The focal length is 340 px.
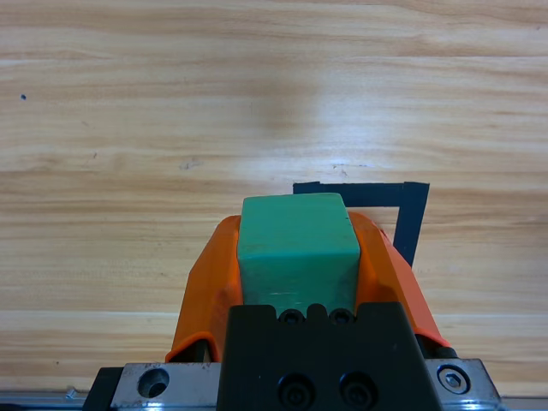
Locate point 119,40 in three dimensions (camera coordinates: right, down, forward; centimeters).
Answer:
(-9.9, -10.8, 21.5)

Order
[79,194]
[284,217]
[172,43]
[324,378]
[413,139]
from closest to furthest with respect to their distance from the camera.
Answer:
1. [324,378]
2. [284,217]
3. [172,43]
4. [413,139]
5. [79,194]

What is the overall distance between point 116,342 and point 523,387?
42.2 cm

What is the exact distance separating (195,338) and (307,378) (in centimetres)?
3.4

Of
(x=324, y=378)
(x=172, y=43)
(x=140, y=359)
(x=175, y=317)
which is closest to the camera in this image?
(x=324, y=378)

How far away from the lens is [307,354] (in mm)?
68

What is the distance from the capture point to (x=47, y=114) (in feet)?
0.775

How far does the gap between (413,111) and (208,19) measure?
14.8 centimetres

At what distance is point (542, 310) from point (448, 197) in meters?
0.158

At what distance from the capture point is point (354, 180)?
253mm

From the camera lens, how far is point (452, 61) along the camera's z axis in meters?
0.216

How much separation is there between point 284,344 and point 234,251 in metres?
0.048

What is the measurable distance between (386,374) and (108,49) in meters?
0.242

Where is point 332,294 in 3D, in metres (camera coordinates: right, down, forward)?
(0.021, 0.031, 0.120)

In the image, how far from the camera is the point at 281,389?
0.208ft

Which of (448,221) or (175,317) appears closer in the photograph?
(448,221)

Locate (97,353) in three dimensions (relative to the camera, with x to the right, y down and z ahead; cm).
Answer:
(-17.9, 14.8, 34.0)

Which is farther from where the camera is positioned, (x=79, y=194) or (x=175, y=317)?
(x=175, y=317)

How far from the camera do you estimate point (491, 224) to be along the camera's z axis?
0.267 m

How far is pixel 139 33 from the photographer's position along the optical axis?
21.3cm

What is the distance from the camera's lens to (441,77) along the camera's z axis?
8.66 inches

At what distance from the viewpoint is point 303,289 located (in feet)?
0.390

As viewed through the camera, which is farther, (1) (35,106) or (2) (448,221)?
(2) (448,221)
